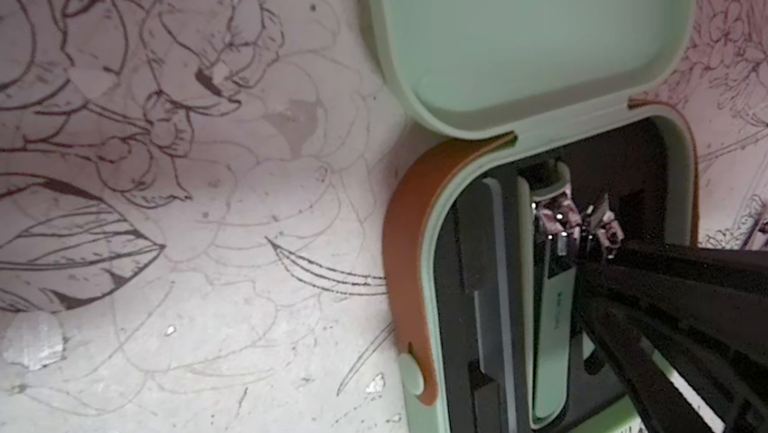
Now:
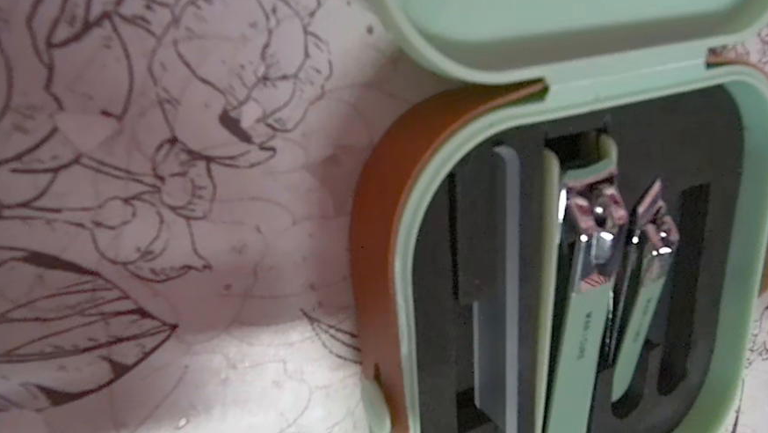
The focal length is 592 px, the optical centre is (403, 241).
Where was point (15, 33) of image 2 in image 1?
[38, 6]
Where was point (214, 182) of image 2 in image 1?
[192, 127]
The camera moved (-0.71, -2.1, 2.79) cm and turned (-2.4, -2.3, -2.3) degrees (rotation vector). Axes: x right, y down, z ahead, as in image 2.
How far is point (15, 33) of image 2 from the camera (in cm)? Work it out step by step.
Match in image 1: (38, 6)
Lens distortion: small, but non-square pixels can throw off triangulation
Depth by eye ≈ 8.4 cm
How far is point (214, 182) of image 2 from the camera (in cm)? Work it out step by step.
Match in image 1: (192, 127)
Lens distortion: small
Without the rotation = (192, 127) rotated by (2.4, 2.3, 2.3) degrees = (222, 95)
Shift in y = 95 - 182 = -87 px
Pixels from centre = 95 - 241 = -146 px
Depth = (focal length · move down - pixels from centre · move ahead) / shift = (592 · (-2.1) - (-146) · 2.79) / (-87) = (-1243.2 - (-407.34)) / (-87) = -835.86 / (-87) = 9.6 cm
